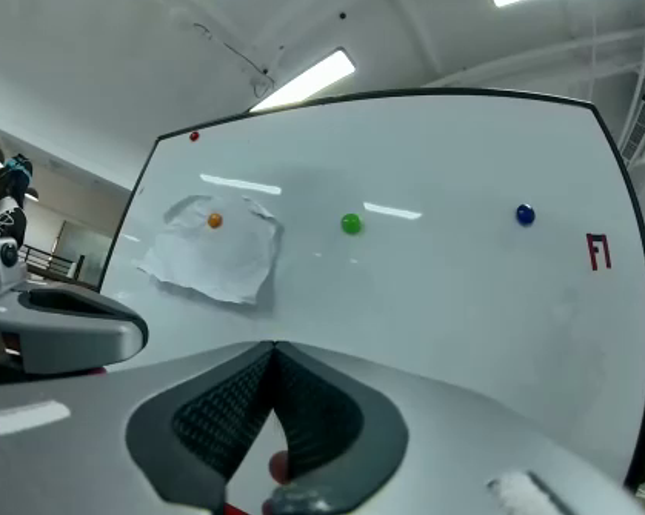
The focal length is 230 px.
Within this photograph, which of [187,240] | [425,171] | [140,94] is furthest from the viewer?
[140,94]

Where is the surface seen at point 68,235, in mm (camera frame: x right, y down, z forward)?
(-5138, -274, 3016)

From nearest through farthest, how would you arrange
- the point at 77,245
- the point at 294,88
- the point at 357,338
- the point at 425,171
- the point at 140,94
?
the point at 357,338 → the point at 425,171 → the point at 294,88 → the point at 140,94 → the point at 77,245

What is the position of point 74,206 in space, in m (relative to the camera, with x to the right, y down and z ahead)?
(-4.294, -0.776, 2.581)

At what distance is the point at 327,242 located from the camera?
0.360 metres

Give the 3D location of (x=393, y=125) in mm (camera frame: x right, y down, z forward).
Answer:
(140, -240, 392)

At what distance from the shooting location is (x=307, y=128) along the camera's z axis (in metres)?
0.436

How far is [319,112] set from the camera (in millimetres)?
441

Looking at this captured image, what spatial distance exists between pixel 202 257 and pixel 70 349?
1.132ft

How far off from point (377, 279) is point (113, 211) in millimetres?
5025

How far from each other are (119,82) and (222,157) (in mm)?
2533

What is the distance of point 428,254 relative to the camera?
0.323 meters

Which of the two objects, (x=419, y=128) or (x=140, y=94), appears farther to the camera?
(x=140, y=94)

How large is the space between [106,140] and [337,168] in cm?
303.8

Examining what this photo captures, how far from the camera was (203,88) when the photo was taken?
1764 mm

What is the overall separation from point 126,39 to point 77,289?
2.811 meters

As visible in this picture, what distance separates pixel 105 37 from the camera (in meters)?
0.982

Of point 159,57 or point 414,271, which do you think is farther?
point 159,57

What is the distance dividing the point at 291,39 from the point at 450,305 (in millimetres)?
2641

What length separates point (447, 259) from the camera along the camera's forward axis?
31.6cm

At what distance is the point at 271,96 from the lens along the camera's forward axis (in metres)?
1.558

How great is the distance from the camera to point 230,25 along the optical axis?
4.937 ft

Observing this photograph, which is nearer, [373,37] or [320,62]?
[320,62]
